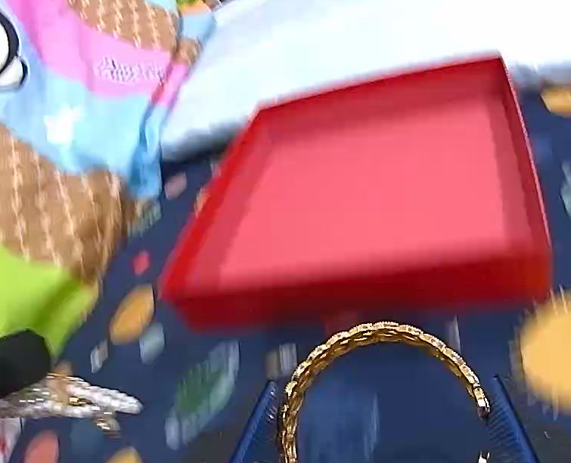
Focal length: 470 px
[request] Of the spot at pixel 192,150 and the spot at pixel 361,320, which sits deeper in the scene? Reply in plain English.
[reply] Between the spot at pixel 192,150 and the spot at pixel 361,320, the one lying at greater depth is the spot at pixel 192,150.
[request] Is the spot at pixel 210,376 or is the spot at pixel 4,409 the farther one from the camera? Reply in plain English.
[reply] For the spot at pixel 210,376 versus the spot at pixel 4,409, the deeper object is the spot at pixel 210,376.
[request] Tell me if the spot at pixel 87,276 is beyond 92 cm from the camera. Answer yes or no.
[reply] no
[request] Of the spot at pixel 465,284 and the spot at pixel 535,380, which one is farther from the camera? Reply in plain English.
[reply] Of the spot at pixel 535,380 and the spot at pixel 465,284, the more remote from the camera is the spot at pixel 465,284.
